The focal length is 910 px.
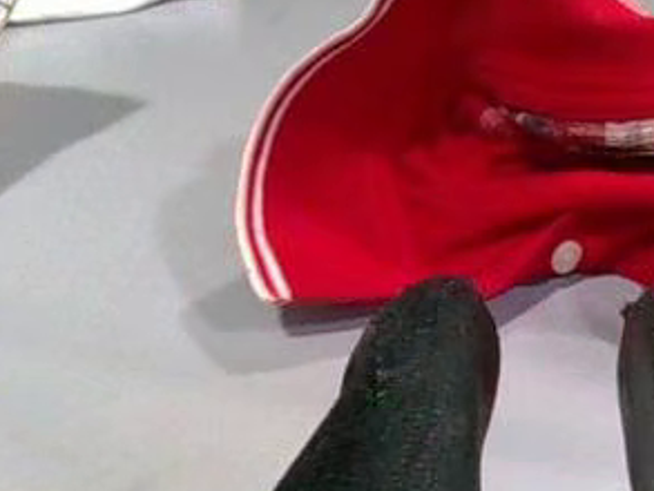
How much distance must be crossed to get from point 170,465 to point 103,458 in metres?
0.018

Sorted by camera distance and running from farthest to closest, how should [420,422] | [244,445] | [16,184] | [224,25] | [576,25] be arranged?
[224,25]
[16,184]
[576,25]
[244,445]
[420,422]

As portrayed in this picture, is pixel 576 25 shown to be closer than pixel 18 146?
Yes

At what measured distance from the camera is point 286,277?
0.273 metres

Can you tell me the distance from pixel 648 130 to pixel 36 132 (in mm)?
281

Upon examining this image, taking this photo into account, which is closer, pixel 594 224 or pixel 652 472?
pixel 652 472

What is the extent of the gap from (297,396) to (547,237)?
9.0 cm

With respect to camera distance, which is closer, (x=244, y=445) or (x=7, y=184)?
(x=244, y=445)

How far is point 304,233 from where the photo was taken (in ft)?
0.951

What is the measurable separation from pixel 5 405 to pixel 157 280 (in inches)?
2.67

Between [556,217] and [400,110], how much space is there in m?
0.075

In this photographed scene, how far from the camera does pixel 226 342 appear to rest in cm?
28.2

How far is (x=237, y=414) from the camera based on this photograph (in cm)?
25.3

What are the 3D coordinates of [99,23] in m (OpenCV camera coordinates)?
(-0.136, -0.135, 0.589)

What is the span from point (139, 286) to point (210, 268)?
24mm

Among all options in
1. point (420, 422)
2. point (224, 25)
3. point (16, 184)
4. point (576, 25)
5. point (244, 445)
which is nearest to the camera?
point (420, 422)

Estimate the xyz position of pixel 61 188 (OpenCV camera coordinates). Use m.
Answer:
(-0.103, -0.022, 0.385)

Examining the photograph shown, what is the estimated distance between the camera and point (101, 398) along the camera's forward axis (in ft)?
0.869

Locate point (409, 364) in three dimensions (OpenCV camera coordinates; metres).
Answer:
(0.007, 0.010, 0.076)

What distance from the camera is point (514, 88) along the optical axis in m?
0.307

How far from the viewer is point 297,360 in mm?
270

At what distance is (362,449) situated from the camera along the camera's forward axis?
6.6cm

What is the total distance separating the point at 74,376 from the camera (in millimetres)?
275
